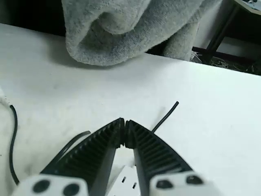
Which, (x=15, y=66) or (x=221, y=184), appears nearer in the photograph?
(x=221, y=184)

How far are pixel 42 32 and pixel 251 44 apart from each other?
5.653ft

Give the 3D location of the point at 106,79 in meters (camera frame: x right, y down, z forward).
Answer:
(-0.038, -0.027, 0.317)

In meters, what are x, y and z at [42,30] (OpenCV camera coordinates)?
(-0.187, -0.141, 0.405)

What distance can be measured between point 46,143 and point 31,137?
0.066ft

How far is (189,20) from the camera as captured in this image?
27.5 centimetres

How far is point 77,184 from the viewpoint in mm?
74

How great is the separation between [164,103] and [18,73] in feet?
0.79

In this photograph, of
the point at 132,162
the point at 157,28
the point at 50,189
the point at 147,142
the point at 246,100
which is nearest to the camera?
the point at 50,189

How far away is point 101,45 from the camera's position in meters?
0.29

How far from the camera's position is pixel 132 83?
32.2 centimetres

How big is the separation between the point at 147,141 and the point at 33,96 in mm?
221

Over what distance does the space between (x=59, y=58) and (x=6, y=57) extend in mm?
88

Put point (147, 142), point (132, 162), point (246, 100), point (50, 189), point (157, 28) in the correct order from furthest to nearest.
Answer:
point (246, 100) → point (157, 28) → point (132, 162) → point (147, 142) → point (50, 189)

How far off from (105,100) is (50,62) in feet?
0.43

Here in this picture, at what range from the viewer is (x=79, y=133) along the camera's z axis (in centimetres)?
23.5

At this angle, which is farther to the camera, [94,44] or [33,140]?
[94,44]

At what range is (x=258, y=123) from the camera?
0.32 meters

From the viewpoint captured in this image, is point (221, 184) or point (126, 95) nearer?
point (221, 184)

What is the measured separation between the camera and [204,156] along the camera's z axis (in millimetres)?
246

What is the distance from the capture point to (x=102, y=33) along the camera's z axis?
281 mm

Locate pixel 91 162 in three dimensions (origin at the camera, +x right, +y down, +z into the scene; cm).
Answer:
(-1.8, 3.3, 8.9)

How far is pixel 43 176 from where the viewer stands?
0.08 meters
